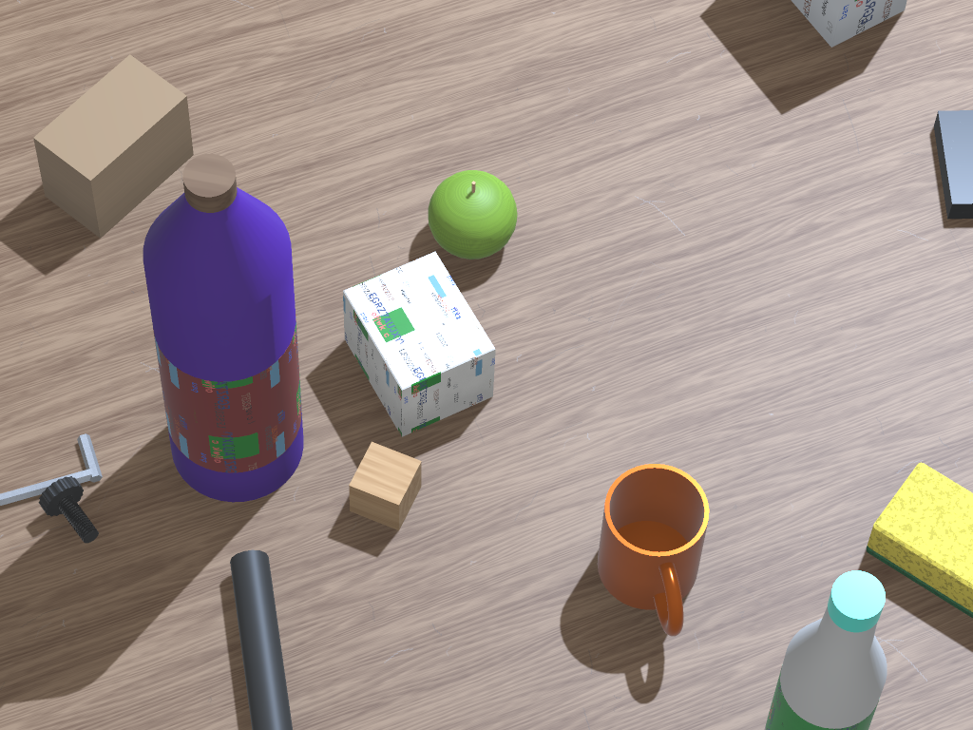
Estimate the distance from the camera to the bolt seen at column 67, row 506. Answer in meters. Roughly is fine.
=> 1.8 metres
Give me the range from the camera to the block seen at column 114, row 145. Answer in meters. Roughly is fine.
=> 1.9 metres
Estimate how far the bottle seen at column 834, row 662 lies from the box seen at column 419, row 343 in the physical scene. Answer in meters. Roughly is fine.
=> 0.4 metres
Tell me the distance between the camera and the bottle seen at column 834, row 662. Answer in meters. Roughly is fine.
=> 1.6 metres
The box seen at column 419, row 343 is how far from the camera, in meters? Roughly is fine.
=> 1.8 metres
